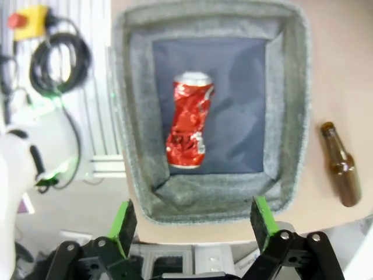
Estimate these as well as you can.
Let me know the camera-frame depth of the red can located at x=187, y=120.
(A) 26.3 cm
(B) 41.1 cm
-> A
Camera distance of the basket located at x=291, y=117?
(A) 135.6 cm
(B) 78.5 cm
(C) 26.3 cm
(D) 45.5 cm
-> C
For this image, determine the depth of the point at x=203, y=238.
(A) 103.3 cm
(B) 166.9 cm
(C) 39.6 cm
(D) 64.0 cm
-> C
